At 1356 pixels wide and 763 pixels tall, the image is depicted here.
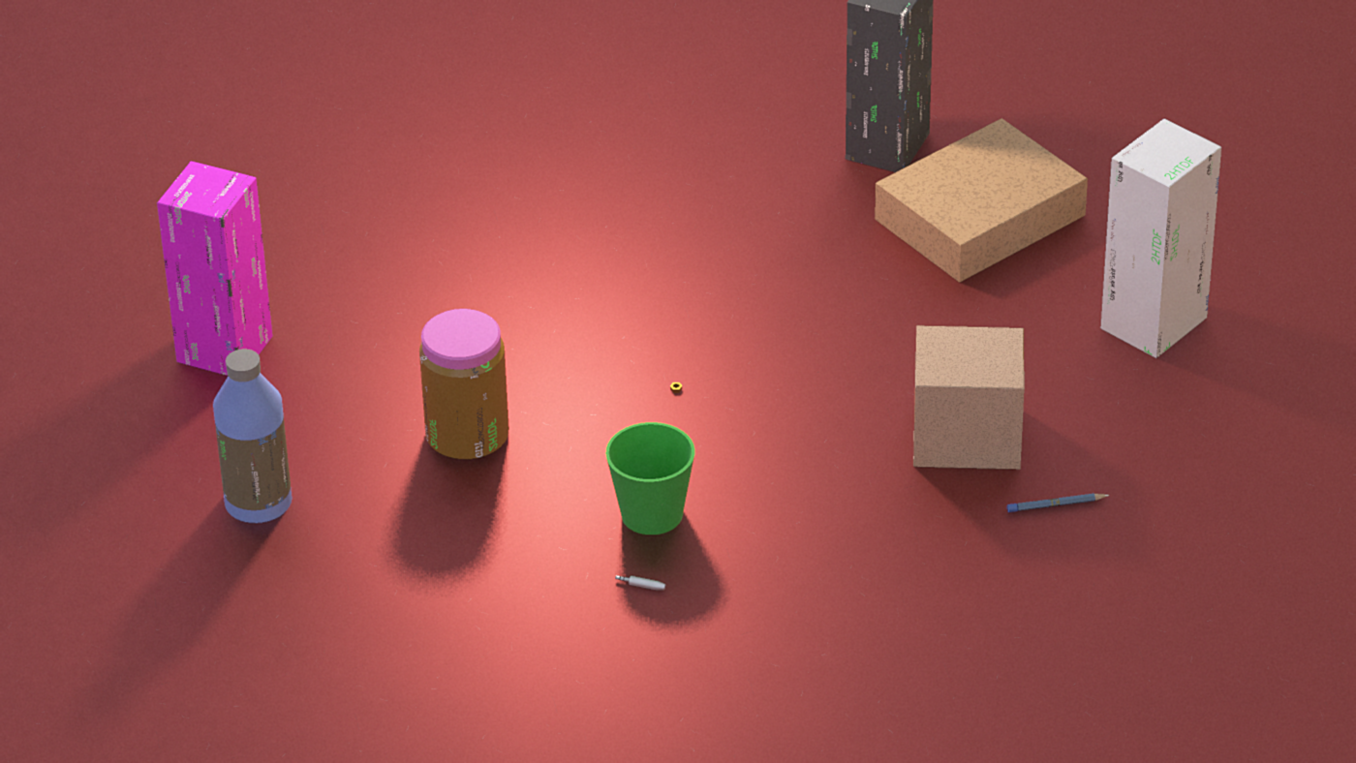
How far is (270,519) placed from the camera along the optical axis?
12.503 ft

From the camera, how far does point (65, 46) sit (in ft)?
14.334

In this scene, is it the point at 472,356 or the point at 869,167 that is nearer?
the point at 472,356

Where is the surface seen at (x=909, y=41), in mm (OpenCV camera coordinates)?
(227, -332, 4086)

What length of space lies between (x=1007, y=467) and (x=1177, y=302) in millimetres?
247

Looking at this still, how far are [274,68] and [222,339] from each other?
0.490 meters

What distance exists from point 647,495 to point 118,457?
1.675ft

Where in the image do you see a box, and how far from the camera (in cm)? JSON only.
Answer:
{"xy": [1159, 237], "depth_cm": 387.1}

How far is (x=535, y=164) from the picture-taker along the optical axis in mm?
4205

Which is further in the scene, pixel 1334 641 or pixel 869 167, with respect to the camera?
pixel 869 167

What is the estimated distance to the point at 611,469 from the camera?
3748 mm

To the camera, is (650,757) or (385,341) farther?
(385,341)

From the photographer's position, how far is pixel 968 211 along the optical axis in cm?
406.0

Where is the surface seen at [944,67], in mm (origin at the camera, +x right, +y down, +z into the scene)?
(275, -324, 4317)

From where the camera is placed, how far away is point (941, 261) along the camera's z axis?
406.2 centimetres

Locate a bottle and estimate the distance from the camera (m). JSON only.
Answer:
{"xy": [251, 442], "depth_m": 3.745}

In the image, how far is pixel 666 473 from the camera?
150.04 inches

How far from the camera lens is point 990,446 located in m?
3.830

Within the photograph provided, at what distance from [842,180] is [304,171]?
0.539 m
